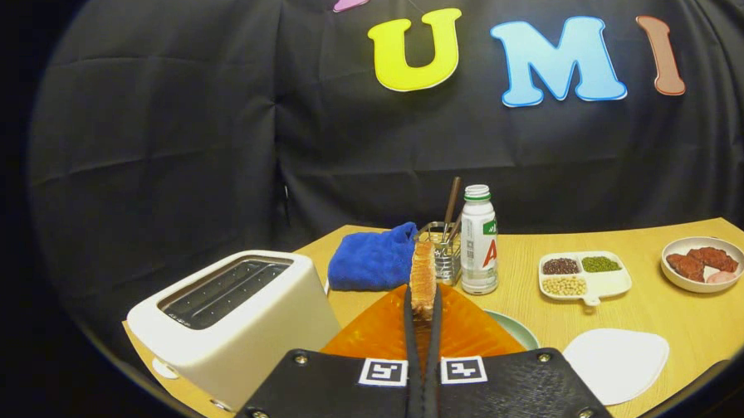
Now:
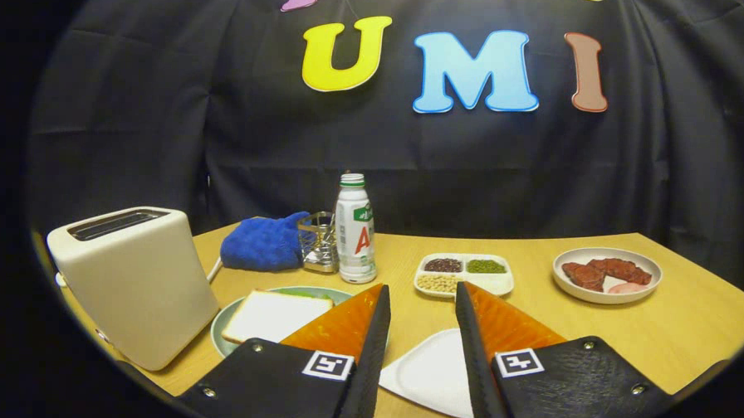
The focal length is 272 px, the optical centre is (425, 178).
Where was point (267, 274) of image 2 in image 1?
[383, 293]
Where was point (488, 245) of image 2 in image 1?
[593, 240]
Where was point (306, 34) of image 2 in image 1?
[370, 33]
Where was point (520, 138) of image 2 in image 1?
[613, 127]
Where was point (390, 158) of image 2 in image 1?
[485, 156]
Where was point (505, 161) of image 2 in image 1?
[601, 152]
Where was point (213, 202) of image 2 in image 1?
[294, 213]
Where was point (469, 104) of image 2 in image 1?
[560, 94]
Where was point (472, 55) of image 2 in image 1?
[554, 44]
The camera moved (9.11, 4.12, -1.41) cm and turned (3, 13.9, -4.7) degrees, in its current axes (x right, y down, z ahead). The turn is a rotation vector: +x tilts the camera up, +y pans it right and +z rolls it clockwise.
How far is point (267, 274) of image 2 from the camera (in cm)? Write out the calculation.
Same point in image 1: (383, 293)
Lens distortion: too large to triangulate
Depth by eye: about 40.4 cm
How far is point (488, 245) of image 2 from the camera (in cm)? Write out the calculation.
Same point in image 1: (593, 240)
Lens distortion: too large to triangulate
Depth by eye: about 59.4 cm
